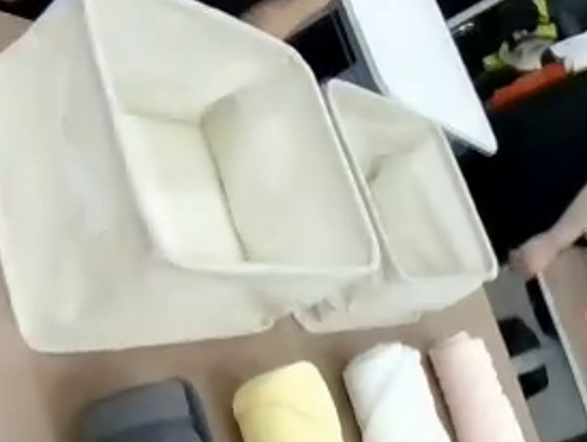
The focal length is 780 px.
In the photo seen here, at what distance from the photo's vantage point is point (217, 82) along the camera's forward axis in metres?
0.68

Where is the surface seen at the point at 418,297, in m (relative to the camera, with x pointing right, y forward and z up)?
(0.130, 0.801, -0.079)

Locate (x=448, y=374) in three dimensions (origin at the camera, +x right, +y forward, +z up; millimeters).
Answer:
(188, 920, -186)

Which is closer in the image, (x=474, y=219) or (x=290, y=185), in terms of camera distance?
(x=290, y=185)

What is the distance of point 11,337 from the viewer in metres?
0.47

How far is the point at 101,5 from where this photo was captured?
0.52m

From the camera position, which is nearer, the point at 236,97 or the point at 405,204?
the point at 236,97

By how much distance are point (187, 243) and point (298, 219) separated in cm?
10.1

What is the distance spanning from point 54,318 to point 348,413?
357mm

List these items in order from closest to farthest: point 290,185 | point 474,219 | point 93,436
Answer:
point 93,436
point 290,185
point 474,219

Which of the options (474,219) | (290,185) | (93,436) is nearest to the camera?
(93,436)

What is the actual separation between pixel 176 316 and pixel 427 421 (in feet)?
1.03

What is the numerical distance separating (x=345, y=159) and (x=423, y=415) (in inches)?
10.08

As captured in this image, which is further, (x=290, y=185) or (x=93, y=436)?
(x=290, y=185)

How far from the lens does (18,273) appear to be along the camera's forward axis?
488 mm

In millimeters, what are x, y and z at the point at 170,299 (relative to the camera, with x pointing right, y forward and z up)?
(-79, 488, -49)

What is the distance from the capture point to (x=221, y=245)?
68.9cm

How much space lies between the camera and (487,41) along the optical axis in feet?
16.13

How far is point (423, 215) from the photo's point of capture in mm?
962

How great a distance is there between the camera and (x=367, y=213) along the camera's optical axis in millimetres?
662

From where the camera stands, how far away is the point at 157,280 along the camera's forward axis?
44.3 centimetres

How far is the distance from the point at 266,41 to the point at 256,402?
298 millimetres

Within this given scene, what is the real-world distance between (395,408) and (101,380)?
313 millimetres
